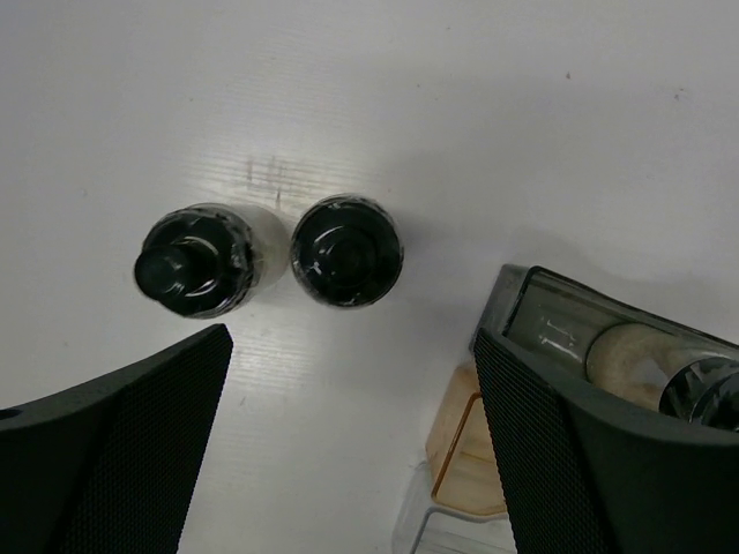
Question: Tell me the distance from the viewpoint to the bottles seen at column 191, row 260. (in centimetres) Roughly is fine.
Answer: 20 centimetres

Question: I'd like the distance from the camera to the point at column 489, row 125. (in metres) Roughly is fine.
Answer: 0.32 metres

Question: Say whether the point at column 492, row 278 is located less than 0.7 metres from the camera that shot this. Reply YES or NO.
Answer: YES

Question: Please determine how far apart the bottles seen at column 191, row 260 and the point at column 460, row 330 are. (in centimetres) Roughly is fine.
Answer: 21 centimetres

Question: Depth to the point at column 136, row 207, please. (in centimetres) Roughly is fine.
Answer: 32 centimetres

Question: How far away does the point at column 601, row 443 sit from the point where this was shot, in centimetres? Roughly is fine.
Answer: 7 centimetres

